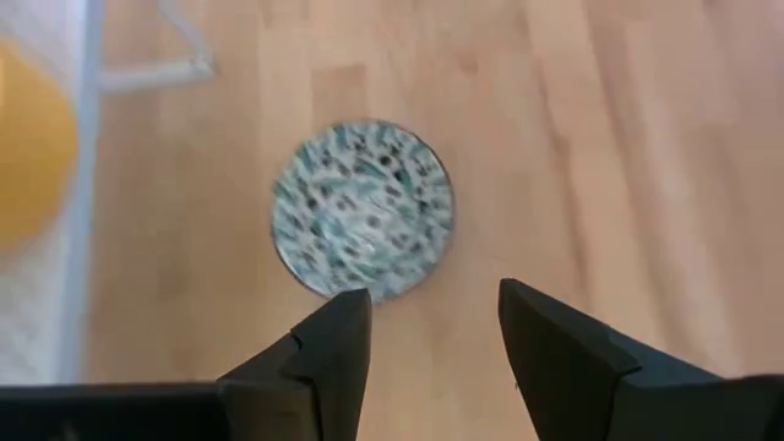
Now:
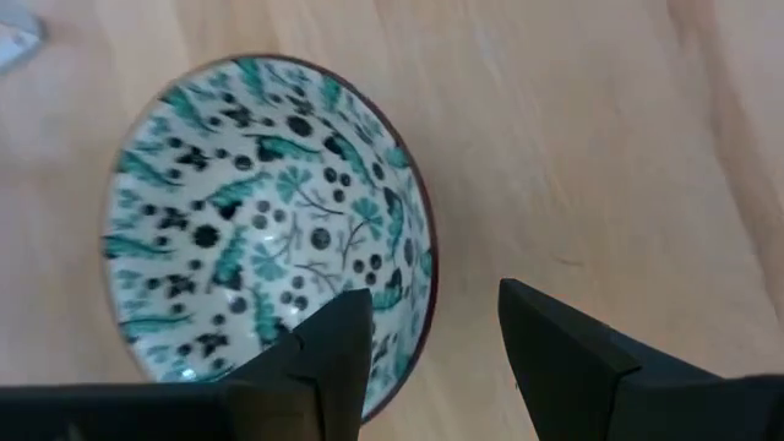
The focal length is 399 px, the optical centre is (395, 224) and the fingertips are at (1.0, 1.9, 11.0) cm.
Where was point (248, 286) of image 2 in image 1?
[325, 237]
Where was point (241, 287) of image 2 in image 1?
[322, 236]
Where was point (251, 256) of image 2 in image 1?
[330, 223]
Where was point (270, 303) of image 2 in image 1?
[336, 249]
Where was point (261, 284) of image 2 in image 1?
[332, 238]
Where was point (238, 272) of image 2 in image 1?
[321, 229]
